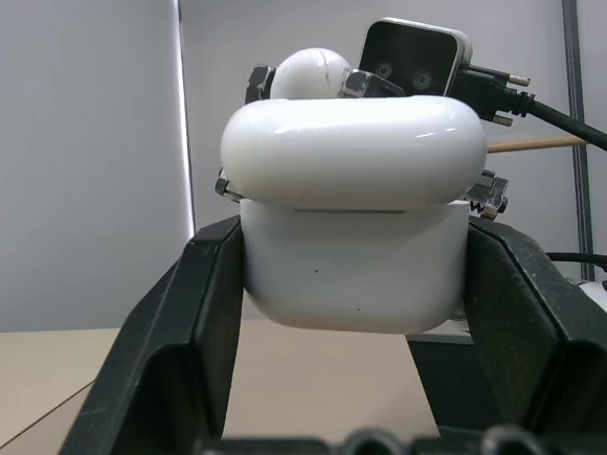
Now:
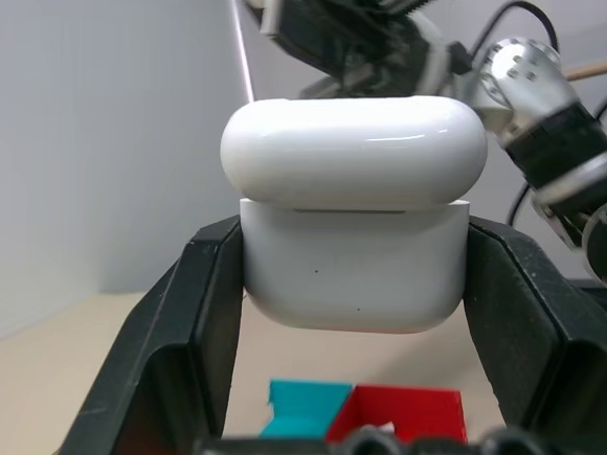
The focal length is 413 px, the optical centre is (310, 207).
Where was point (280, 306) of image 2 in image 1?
on the gripper
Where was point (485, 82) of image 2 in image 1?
hidden
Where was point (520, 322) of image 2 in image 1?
on the gripper
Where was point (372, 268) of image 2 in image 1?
moved
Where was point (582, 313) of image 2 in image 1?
on the gripper
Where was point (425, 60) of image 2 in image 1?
hidden
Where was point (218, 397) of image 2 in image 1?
on the gripper
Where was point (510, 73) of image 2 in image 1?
hidden
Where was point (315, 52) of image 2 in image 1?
hidden
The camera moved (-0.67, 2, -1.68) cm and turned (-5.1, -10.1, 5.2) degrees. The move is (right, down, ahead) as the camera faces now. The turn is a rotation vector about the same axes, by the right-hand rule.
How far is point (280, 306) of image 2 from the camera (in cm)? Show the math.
Same point in image 1: it moves with the camera, so can't triangulate
Estimated depth ≈ 9.2 cm
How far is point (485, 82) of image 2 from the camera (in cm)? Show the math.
Same point in image 1: hidden, so can't triangulate
Estimated depth ≈ 28.1 cm
